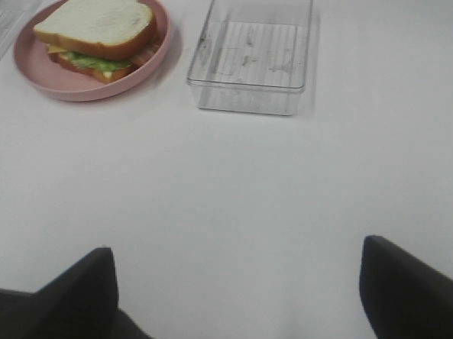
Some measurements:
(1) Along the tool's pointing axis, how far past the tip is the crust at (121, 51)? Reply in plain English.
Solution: Measured along the approach axis, the fingertips are short of the crust at (121, 51) by 38.2 cm.
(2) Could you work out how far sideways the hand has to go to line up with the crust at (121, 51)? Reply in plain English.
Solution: Measured sideways from the fingers, the position of the crust at (121, 51) is 12.3 cm left.
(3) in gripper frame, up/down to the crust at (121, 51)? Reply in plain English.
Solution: To bring the jaws onto the crust at (121, 51) vertically in the wrist view, the gripper should travel 4.0 cm up.
